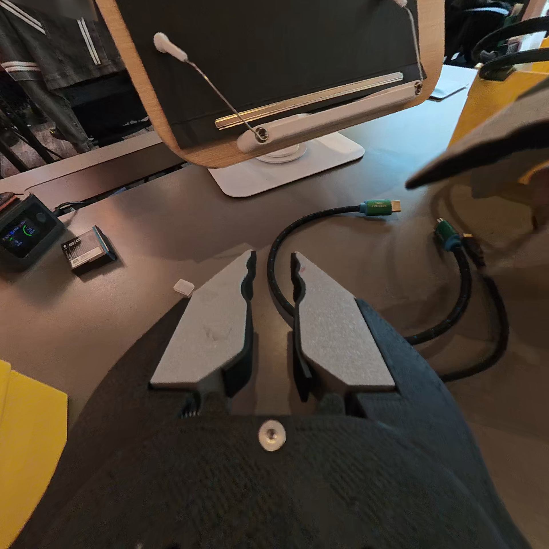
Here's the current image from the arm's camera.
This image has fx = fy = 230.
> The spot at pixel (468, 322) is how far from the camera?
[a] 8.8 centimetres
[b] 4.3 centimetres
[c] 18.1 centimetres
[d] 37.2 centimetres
[c] 18.1 centimetres
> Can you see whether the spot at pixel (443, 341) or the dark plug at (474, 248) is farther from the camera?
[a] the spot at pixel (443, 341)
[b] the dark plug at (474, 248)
[b] the dark plug at (474, 248)
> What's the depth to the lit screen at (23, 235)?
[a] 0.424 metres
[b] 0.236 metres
[b] 0.236 metres
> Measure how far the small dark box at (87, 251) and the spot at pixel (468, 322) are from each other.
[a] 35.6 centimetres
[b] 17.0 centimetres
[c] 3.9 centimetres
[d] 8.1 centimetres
[a] 35.6 centimetres
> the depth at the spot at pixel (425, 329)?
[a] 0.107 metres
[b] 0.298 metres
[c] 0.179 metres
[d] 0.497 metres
[c] 0.179 metres
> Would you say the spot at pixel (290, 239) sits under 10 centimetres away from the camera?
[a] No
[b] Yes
[a] No
